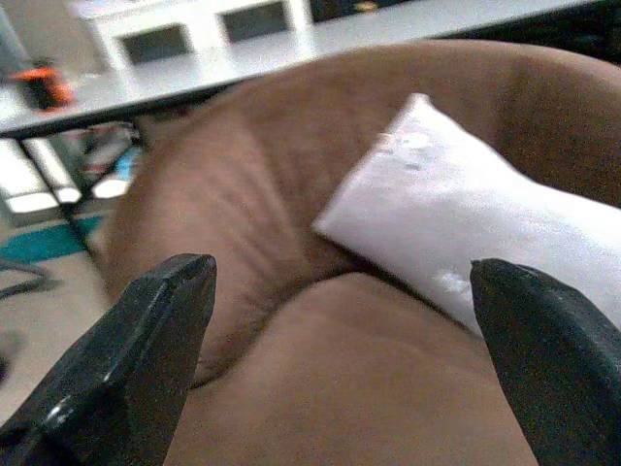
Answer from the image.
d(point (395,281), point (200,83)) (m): 0.580
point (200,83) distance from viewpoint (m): 0.848
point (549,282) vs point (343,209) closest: point (549,282)
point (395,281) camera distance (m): 0.686
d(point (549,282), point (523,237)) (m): 0.443
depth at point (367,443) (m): 0.451
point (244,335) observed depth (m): 0.619
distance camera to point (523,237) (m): 0.471
